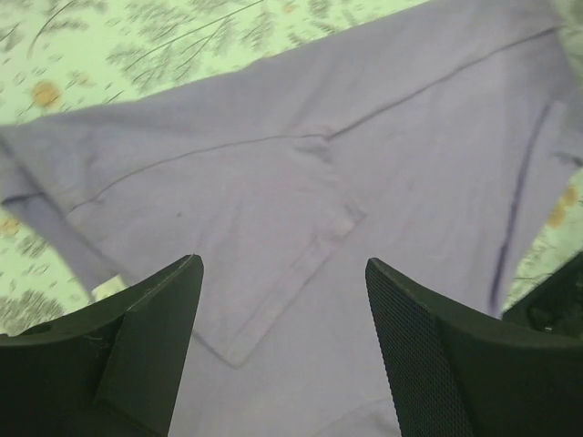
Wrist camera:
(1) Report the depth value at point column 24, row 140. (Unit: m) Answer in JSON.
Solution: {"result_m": 0.269}
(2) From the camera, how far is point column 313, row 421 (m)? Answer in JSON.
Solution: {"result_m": 0.325}
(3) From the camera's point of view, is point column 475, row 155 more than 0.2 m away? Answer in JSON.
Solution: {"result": true}
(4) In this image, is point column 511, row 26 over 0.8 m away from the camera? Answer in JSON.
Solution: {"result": false}
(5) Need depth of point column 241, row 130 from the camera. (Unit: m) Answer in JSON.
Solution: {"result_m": 0.322}
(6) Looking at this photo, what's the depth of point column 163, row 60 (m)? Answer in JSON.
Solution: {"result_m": 0.309}
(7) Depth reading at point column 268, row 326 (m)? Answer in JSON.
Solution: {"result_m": 0.317}
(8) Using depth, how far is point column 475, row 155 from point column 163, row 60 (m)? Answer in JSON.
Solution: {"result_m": 0.349}
